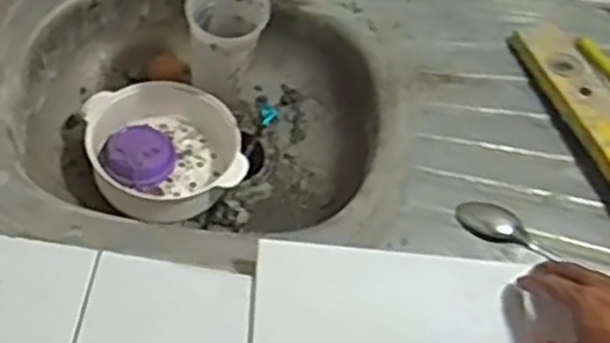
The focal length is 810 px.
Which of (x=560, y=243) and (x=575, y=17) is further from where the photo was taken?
(x=575, y=17)

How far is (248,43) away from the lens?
88.2 cm

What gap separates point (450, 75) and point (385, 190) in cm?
17.7

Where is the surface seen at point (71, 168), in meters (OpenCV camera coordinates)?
(-0.276, -0.003, 0.928)

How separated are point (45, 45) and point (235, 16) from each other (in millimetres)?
230

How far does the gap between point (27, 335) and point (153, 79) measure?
0.42 m

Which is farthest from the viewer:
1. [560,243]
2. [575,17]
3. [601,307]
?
[575,17]

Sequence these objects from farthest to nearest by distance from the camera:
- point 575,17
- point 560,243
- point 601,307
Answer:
point 575,17 > point 560,243 > point 601,307

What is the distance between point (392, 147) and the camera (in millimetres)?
881

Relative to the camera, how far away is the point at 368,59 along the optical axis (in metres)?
0.97

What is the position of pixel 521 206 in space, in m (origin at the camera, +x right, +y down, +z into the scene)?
(0.206, 0.034, 0.840)

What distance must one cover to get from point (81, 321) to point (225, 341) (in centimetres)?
12.3

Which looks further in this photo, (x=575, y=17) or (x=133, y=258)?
(x=575, y=17)

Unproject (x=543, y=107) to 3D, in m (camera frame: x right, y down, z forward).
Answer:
(0.251, -0.070, 0.923)

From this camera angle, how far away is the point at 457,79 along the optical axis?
938 mm

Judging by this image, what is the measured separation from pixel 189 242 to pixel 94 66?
0.35 meters

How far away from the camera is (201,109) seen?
970mm

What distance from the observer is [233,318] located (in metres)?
0.69

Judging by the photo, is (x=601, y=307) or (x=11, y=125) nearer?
(x=601, y=307)

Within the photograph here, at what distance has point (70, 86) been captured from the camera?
38.37 inches

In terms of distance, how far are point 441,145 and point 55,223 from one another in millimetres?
405

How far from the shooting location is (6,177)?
782 millimetres

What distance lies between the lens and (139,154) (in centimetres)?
92.3
